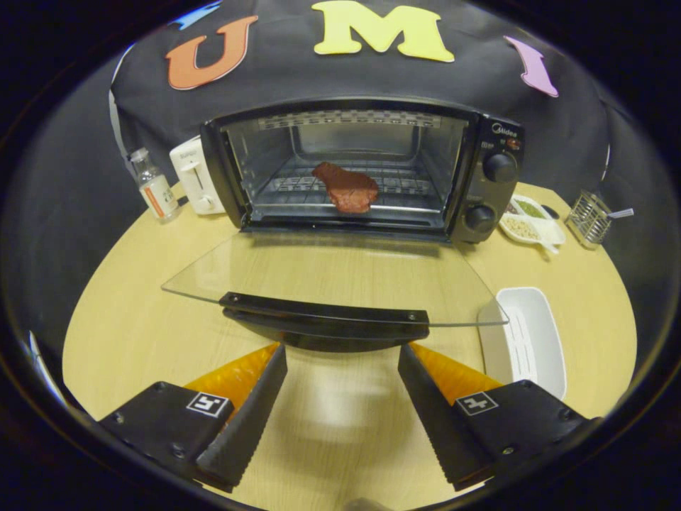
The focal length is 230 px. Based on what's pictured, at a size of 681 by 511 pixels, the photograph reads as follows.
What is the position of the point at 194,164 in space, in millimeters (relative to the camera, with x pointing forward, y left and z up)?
(273, 227, 164)

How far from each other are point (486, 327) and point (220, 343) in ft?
0.853

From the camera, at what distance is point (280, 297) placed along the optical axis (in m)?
0.234

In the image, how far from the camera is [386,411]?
0.138 metres

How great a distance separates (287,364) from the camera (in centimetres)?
17.7

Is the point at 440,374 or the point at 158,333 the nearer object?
the point at 440,374

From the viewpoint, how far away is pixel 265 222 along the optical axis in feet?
0.952

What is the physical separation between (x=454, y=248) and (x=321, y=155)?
0.317 meters

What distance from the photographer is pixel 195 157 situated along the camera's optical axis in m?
0.268

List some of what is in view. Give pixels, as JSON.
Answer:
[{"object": "oven", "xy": [362, 170]}, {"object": "bottle", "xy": [155, 186]}, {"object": "white tray", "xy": [533, 333]}, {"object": "table", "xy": [132, 284]}]

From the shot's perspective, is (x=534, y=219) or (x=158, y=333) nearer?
(x=158, y=333)

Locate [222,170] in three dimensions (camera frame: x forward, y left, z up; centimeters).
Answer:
(22.5, 13.9, 11.5)

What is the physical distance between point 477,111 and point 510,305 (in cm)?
22.5

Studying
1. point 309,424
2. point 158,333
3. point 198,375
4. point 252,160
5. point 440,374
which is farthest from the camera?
point 252,160

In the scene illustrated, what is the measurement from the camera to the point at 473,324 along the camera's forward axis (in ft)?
0.620

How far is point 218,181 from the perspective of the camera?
0.235 metres

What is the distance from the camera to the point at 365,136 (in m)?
0.387

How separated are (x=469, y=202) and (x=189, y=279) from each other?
1.179ft
